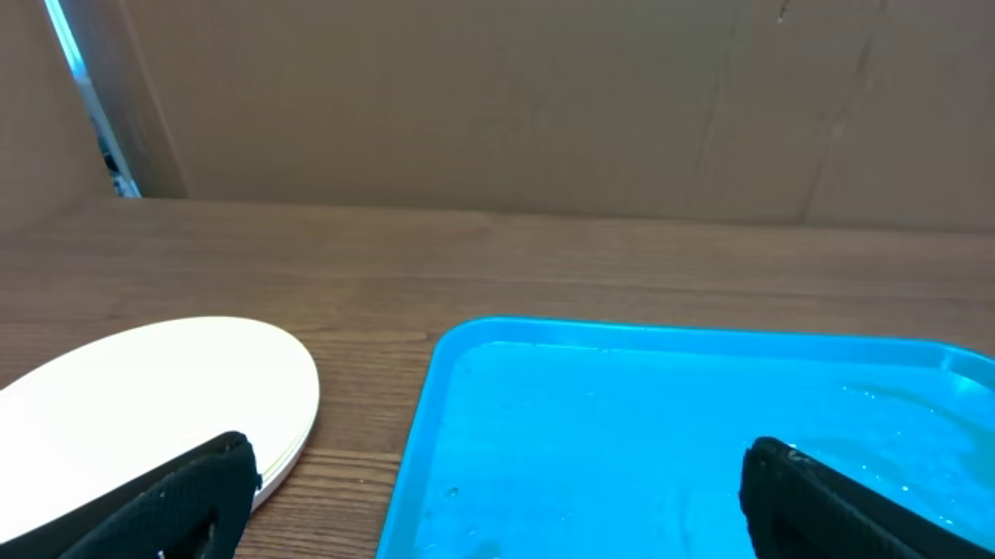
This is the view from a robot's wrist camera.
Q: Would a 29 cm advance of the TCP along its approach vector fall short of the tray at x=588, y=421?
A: no
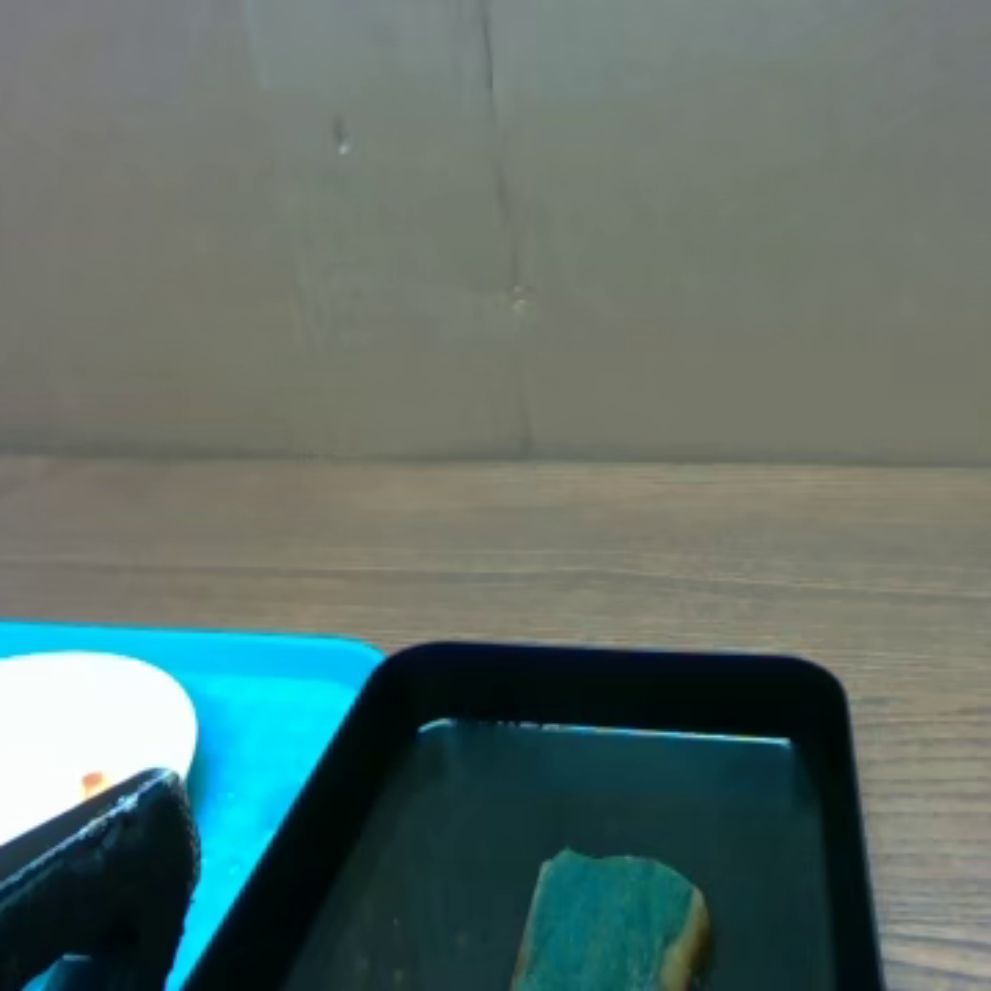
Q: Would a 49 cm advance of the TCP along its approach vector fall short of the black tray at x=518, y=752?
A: no
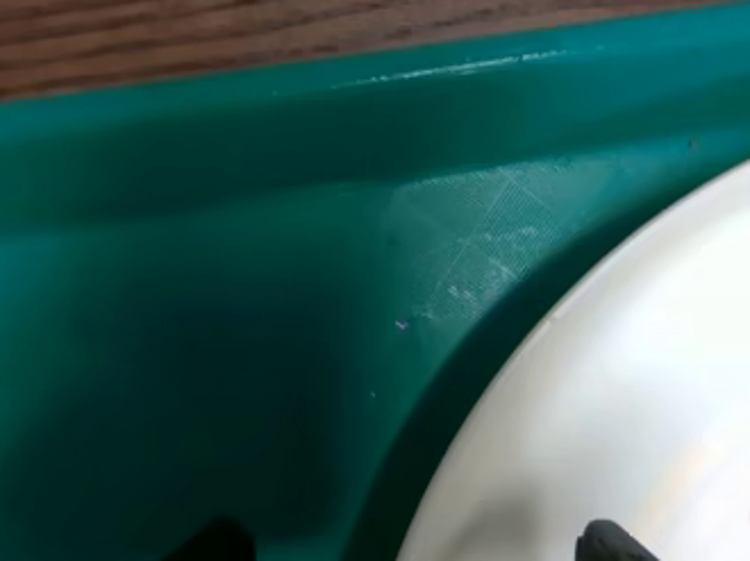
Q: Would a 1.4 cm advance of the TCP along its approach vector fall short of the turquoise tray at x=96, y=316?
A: yes
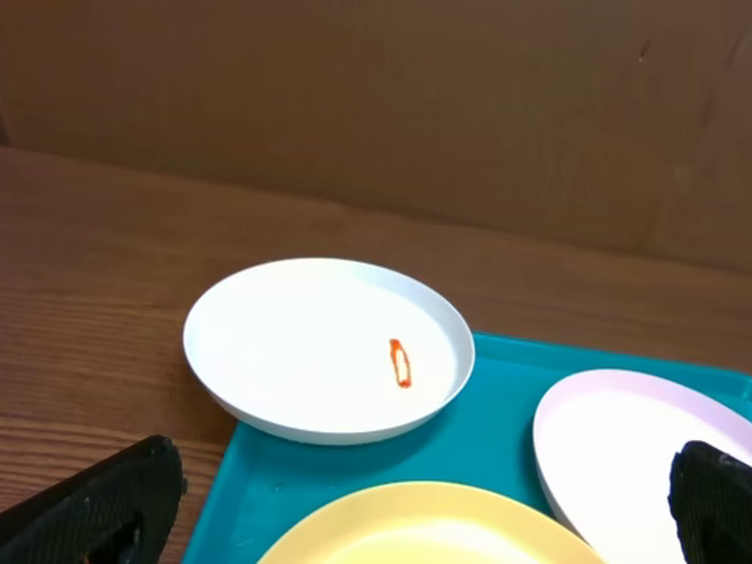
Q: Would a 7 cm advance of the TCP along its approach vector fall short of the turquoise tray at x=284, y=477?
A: yes
